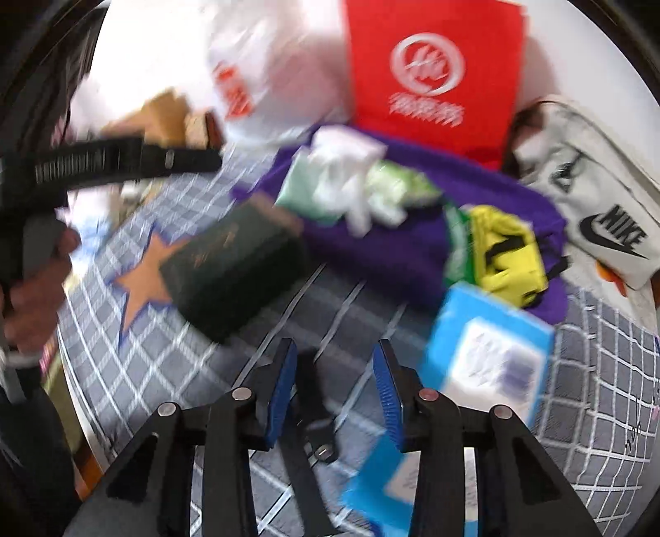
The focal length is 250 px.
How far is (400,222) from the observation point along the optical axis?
0.805 feet

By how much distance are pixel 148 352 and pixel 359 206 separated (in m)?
0.265

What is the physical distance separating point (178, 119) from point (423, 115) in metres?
0.834

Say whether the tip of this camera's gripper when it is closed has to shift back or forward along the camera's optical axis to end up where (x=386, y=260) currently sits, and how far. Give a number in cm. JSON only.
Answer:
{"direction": "forward", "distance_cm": 7.2}

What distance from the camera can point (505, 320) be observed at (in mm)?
137

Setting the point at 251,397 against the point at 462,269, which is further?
the point at 462,269

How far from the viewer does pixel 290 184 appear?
23.7 cm

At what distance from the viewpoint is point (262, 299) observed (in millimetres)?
216

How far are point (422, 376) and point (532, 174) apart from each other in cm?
32.2

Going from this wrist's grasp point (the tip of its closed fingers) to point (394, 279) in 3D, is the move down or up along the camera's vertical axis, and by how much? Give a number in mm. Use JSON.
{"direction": "up", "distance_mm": 38}

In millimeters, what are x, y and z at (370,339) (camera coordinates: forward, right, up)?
(203, 28, -48)

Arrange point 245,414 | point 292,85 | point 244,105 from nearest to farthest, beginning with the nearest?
point 245,414
point 292,85
point 244,105

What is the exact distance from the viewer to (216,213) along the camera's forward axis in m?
0.313

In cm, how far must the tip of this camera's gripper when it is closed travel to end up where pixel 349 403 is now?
7.4

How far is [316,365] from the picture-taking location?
195mm

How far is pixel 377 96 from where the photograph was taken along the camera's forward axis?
0.930 ft

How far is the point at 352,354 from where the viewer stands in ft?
0.649

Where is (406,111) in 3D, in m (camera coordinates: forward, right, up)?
(0.279, 0.096, 0.230)

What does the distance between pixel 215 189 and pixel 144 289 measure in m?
0.187

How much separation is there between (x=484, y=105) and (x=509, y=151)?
3.32 inches

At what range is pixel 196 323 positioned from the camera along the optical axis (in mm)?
173

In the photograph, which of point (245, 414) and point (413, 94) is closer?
point (245, 414)

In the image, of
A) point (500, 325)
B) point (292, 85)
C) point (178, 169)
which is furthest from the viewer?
point (292, 85)

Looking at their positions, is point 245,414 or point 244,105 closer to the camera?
point 245,414

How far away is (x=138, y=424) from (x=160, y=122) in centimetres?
89.0

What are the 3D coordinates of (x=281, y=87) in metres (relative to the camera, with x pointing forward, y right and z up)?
(0.272, -0.075, 0.269)

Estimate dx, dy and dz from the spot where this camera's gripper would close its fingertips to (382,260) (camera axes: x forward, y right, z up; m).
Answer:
(0.074, 0.037, 0.053)
